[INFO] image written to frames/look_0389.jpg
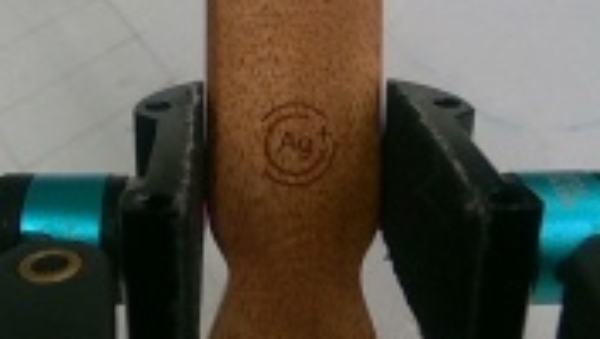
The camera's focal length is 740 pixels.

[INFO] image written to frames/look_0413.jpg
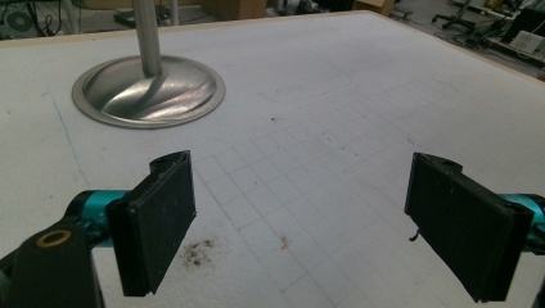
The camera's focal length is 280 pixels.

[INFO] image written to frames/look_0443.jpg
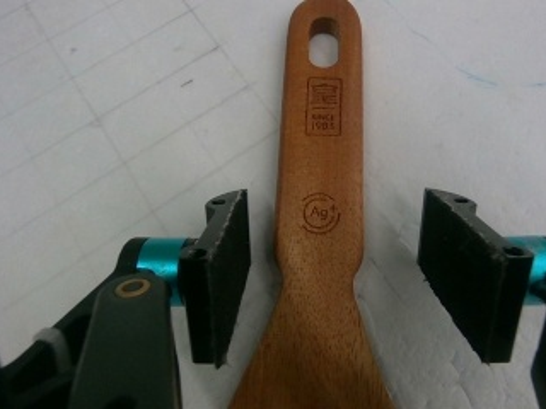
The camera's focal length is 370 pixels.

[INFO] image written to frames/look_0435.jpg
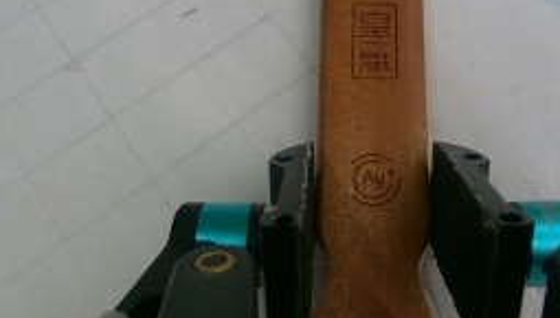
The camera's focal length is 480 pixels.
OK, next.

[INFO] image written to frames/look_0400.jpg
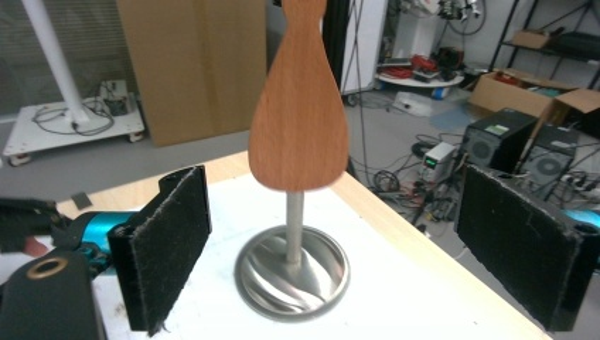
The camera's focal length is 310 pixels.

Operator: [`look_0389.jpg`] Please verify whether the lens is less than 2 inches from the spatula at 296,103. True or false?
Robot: false
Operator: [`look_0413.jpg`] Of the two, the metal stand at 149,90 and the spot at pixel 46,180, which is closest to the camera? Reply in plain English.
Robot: Comparing the metal stand at 149,90 with the spot at pixel 46,180, the nearer to the camera is the spot at pixel 46,180.
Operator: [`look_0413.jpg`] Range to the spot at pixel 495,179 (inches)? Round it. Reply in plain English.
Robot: The z-distance from the camera to the spot at pixel 495,179 is 11 inches.
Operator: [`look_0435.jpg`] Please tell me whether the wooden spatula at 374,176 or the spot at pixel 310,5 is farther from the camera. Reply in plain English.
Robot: Of the two, the wooden spatula at 374,176 and the spot at pixel 310,5, the farther is the spot at pixel 310,5.
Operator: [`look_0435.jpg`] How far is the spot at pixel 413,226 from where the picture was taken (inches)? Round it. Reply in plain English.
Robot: The spot at pixel 413,226 lies at roughly 3 inches from the camera.
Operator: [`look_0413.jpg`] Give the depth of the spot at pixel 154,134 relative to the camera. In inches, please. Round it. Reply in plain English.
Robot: The range from the camera to the spot at pixel 154,134 is 10 inches.
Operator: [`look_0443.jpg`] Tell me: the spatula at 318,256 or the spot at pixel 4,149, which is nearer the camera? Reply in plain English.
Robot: For the spatula at 318,256 versus the spot at pixel 4,149, closer to the camera is the spatula at 318,256.
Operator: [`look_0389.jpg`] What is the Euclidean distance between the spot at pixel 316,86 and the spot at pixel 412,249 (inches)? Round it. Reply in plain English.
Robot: The spot at pixel 412,249 lies at a distance from the spot at pixel 316,86 of about 1 inch.
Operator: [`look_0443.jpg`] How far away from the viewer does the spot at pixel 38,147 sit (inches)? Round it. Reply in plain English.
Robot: The depth of the spot at pixel 38,147 is 5 inches.
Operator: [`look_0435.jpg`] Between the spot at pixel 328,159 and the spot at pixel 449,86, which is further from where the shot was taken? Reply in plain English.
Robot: Comparing how far the spot at pixel 449,86 and the spot at pixel 328,159 are from the camera, the farther is the spot at pixel 449,86.
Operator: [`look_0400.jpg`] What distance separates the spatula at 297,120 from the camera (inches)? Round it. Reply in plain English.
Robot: The spatula at 297,120 lies at roughly 8 inches from the camera.
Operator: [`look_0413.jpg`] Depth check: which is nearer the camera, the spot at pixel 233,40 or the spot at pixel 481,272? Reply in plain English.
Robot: Between the spot at pixel 233,40 and the spot at pixel 481,272, the lens is nearest to the spot at pixel 481,272.
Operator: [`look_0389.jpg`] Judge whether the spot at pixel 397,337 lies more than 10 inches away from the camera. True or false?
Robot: false
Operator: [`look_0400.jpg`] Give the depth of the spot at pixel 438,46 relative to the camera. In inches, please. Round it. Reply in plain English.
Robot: The depth of the spot at pixel 438,46 is 122 inches.
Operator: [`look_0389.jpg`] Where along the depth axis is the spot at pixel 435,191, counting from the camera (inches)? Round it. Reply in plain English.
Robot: Looking through the camera, the spot at pixel 435,191 is about 3 inches away.
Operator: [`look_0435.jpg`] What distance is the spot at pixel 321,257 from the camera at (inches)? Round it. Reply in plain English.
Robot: The spot at pixel 321,257 has a depth from the camera of 4 inches.
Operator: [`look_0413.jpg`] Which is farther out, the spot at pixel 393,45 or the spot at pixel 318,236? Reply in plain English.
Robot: Between the spot at pixel 393,45 and the spot at pixel 318,236, the one lying at greater depth is the spot at pixel 393,45.
